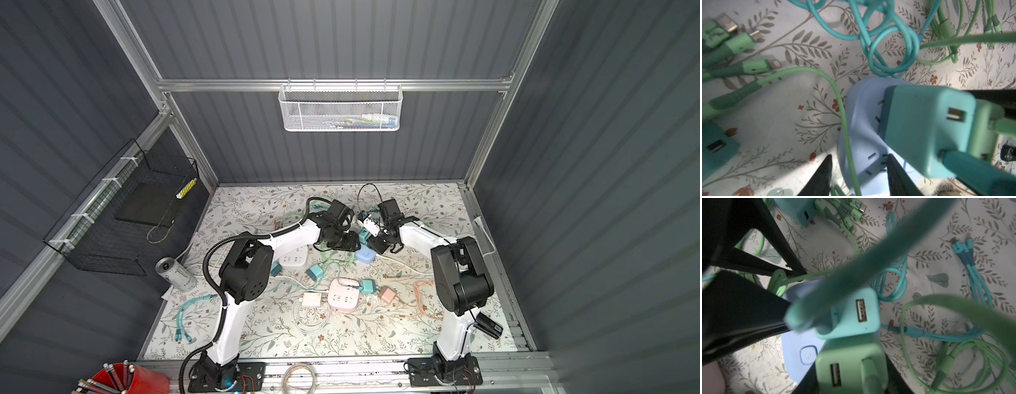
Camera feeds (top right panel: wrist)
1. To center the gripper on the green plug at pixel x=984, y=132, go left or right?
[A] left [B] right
[B]
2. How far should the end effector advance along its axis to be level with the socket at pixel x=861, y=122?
0.8 cm
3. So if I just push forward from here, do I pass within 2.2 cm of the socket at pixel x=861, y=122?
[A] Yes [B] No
[B]
